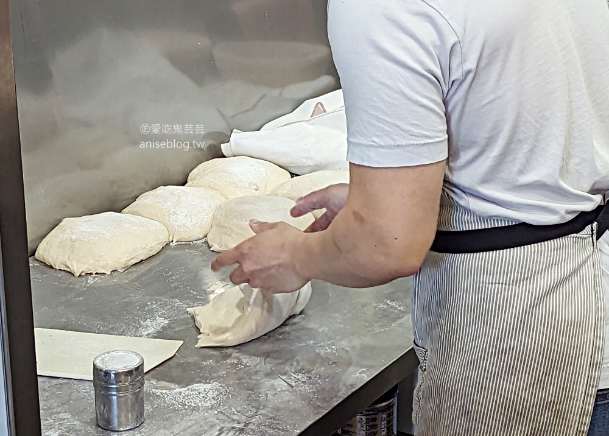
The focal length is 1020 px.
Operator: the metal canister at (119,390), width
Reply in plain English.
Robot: My estimate is 7 centimetres.
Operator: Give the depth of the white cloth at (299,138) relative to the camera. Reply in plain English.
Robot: It's about 248 centimetres away.
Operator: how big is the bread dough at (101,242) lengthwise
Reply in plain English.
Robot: I'd put the bread dough at (101,242) at 25 centimetres.
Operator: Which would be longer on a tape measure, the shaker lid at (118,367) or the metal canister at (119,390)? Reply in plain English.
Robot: The metal canister is bigger.
